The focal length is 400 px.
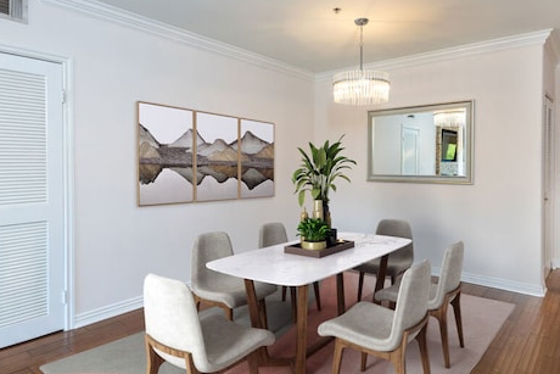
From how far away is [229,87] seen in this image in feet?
14.8

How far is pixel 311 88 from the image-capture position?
5.63 meters

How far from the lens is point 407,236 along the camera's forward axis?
3.59m

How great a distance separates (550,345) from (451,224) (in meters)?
1.89

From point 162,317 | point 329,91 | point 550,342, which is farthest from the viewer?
point 329,91

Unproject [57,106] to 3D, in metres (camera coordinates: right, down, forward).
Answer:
(-1.66, -0.60, 3.24)

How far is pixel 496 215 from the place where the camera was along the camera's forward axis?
413 cm

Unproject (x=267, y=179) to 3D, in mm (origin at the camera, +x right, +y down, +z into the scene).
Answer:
(-145, -85, 4956)

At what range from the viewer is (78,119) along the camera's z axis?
3.33m

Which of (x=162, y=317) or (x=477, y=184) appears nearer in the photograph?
(x=162, y=317)

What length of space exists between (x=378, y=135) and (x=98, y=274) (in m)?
3.51

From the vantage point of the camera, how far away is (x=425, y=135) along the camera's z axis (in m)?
4.64

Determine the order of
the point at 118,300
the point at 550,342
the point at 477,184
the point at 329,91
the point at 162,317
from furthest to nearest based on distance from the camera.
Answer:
the point at 329,91, the point at 477,184, the point at 118,300, the point at 550,342, the point at 162,317

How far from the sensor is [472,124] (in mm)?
4267

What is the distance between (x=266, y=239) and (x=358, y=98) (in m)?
1.46

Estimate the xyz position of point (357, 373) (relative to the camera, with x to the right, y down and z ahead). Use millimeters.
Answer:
(487, 1170, 2446)

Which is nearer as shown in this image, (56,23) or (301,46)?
(56,23)

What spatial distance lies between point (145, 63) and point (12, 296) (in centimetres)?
214

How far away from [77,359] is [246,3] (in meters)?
2.88

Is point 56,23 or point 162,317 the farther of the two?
point 56,23

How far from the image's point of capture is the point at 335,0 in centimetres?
315

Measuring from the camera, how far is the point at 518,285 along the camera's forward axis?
3958 millimetres

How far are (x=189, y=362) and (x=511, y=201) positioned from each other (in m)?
3.66
